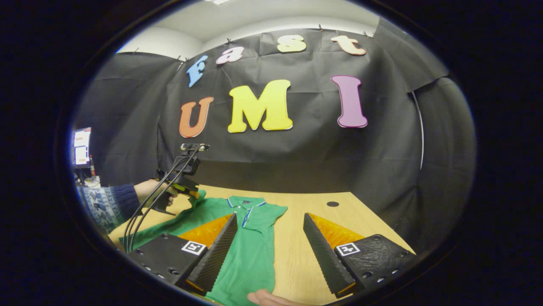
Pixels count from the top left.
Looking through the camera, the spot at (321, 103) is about 56.1 cm away.
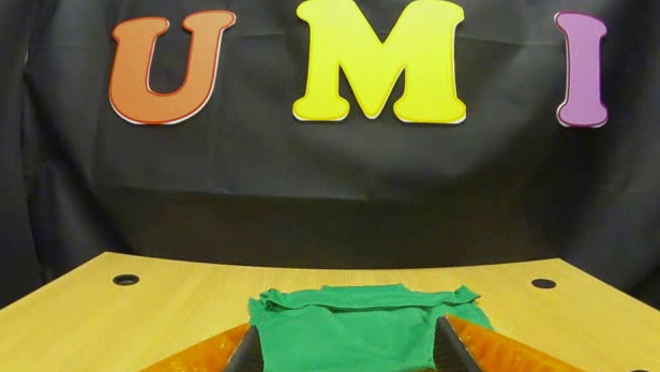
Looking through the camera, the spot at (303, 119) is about 61.1 cm away.
